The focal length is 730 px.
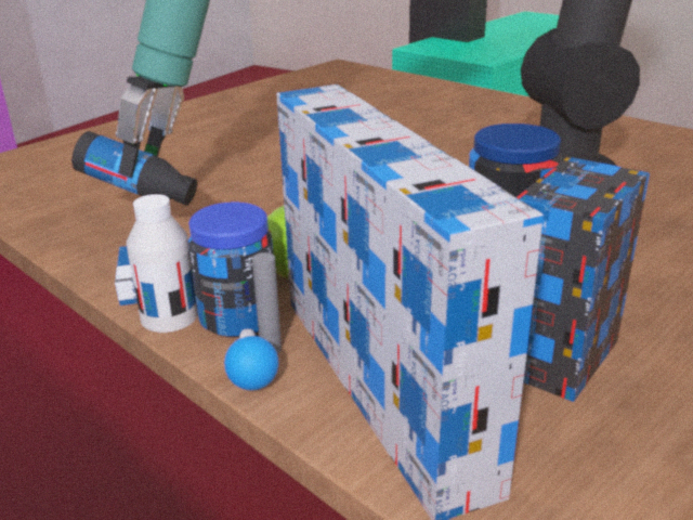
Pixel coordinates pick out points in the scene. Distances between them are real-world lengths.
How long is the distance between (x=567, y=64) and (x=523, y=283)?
475mm

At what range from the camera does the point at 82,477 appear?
56.58 inches

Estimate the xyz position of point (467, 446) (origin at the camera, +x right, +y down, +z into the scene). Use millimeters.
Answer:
(72, 111, 439)

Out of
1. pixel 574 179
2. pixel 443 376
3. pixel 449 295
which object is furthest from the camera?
pixel 574 179

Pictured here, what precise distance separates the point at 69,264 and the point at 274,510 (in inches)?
30.25

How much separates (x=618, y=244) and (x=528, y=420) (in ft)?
0.473

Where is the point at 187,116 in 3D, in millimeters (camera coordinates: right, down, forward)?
(-267, -242, 1218)

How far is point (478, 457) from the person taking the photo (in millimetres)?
448

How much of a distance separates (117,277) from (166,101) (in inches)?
7.98

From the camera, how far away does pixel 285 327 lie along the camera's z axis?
0.657 meters

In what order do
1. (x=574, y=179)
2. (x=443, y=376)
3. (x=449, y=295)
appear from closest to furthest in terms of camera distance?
(x=449, y=295) → (x=443, y=376) → (x=574, y=179)

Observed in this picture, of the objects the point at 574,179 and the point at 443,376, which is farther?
the point at 574,179

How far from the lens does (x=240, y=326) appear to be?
63.2 centimetres

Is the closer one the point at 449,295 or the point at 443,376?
the point at 449,295

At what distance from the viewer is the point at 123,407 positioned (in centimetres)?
162.2

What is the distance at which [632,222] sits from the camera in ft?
1.824

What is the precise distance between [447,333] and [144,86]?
43.8 cm

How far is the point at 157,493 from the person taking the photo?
55.06 inches

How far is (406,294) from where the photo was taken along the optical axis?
42.9 centimetres

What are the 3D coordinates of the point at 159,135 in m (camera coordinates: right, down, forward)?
(-0.201, -0.134, 0.779)

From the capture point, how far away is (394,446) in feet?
1.641

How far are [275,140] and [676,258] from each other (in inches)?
23.12
